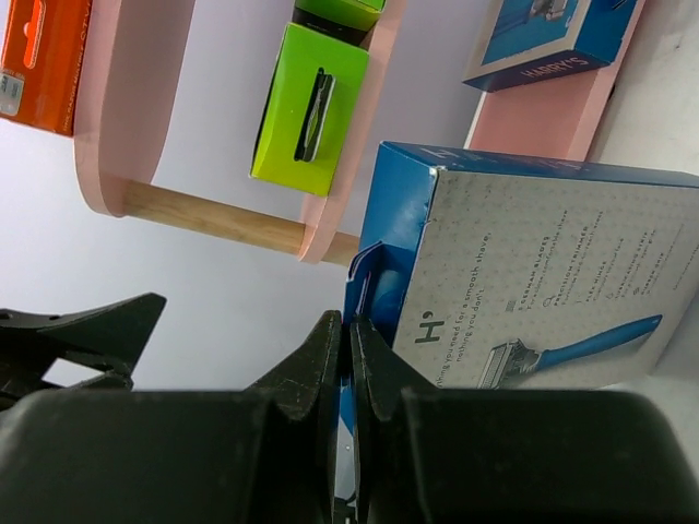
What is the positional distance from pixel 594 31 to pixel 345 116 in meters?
0.18

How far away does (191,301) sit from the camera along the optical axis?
2.036 feet

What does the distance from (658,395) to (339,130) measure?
0.802 feet

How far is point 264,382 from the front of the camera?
3.35 inches

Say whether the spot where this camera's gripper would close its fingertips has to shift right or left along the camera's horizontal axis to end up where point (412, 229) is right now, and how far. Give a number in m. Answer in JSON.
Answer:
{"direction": "right", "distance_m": 0.022}

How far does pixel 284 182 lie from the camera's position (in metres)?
0.28

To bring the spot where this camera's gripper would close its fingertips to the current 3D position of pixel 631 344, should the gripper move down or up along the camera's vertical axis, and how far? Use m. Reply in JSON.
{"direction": "down", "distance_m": 0.023}

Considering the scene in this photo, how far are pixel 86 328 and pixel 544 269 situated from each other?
28.9 centimetres

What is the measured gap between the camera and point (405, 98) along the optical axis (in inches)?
23.01

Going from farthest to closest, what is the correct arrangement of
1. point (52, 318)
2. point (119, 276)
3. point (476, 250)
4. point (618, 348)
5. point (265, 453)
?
point (119, 276) > point (52, 318) > point (618, 348) > point (476, 250) > point (265, 453)

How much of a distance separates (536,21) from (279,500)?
0.40 m

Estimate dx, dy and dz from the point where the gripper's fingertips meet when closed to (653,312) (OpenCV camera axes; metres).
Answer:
(0.150, 0.006, 0.055)

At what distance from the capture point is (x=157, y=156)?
0.42m

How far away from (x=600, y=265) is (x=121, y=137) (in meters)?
0.31

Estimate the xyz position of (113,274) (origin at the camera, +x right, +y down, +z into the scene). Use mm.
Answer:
(-326, 19, 594)

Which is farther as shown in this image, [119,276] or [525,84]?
[119,276]

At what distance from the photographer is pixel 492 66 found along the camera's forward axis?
40.2 centimetres

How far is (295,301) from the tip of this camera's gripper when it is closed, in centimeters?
50.3

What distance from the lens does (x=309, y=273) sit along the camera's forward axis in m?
0.64

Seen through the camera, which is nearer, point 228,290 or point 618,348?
point 618,348

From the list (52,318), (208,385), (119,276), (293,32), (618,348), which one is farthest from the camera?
(208,385)

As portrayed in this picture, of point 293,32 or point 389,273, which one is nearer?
point 389,273

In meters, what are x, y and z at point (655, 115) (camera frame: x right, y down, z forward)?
(0.208, -0.098, 0.286)

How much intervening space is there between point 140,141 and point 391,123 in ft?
1.13

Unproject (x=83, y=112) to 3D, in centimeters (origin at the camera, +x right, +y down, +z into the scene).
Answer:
(-16.4, -9.2, 26.5)

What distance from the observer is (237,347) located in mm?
652

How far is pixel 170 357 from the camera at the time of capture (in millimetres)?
641
